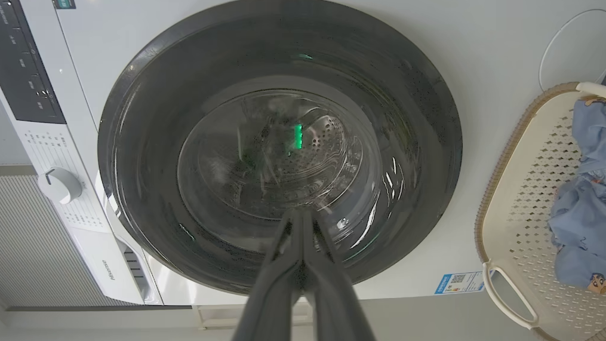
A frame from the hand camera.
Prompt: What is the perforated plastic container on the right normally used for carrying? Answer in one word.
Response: Laundry

Prompt: Depth of the door @ (163, 134) from the viewer (m)?
Response: Around 0.357 m

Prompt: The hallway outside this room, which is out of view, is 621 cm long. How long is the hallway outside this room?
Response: 621 cm long

Prompt: Let me check the distance from the door @ (163, 134) to the knob @ (59, 183). (in m)
Response: Around 0.187 m

Prompt: Which lies at the greater depth: pixel (8, 27) or pixel (582, 163)?
Response: Pixel (582, 163)

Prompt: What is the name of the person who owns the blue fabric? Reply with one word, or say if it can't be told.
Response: Unknown

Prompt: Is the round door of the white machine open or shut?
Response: The round door is shut.

Prompt: Let me know the depth of the knob @ (59, 183). (in m)
Response: Around 0.397 m

